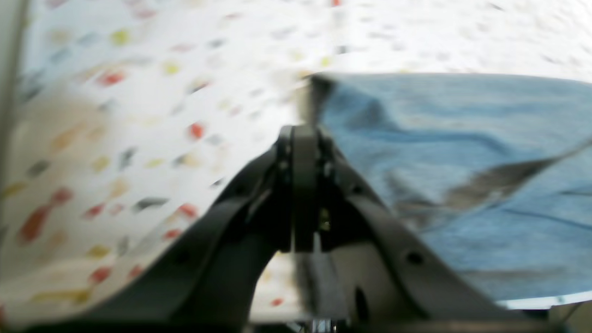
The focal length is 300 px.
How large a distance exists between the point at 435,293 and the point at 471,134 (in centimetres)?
26.8

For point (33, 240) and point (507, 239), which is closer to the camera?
point (33, 240)

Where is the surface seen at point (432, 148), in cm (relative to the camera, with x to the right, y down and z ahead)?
(12.5, -1.7, 26.7)

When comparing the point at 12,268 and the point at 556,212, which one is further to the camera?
the point at 556,212

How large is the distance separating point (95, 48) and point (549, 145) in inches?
16.80

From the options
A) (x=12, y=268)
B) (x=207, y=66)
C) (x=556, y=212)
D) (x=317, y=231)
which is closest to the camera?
(x=317, y=231)

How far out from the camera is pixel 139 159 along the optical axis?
0.675ft

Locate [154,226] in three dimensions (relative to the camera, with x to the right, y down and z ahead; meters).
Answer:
(-0.096, 0.041, 0.203)

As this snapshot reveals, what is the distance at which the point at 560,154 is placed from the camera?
0.311 metres

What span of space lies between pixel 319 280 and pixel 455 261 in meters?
0.140

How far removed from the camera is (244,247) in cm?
8.2

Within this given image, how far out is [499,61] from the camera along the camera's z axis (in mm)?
311

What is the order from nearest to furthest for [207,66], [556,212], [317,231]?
[317,231] < [207,66] < [556,212]

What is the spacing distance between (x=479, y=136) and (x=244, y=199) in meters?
0.276

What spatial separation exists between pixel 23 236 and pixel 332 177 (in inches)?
7.64

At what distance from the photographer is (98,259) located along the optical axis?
190mm

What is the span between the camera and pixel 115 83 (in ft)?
0.674

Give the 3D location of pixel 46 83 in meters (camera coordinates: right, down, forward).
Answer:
(-0.158, -0.053, 0.189)

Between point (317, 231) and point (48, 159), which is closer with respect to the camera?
point (317, 231)

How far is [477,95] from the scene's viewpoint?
11.44 inches

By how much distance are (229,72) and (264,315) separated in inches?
7.07

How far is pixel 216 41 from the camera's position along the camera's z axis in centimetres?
23.0

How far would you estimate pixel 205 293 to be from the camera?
2.41 inches
